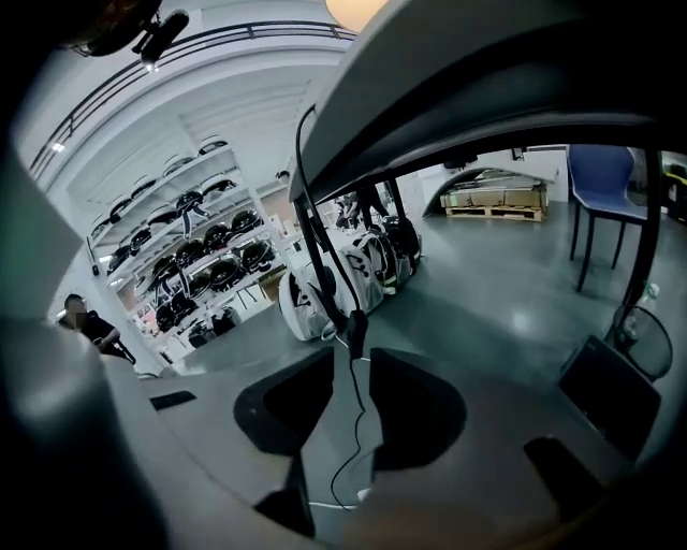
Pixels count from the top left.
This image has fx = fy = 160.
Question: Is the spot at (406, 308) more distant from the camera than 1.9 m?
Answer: No.

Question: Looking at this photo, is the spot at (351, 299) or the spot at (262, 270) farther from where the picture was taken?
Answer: The spot at (262, 270).

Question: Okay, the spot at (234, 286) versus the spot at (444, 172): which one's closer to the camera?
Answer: The spot at (234, 286).

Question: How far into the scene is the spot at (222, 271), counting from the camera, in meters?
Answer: 1.36 m.

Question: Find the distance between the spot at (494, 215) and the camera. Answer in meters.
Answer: 1.42 m.

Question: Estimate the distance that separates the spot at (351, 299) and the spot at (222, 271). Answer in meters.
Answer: 1.36 m.

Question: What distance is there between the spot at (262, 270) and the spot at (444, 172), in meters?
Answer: 3.03 m.

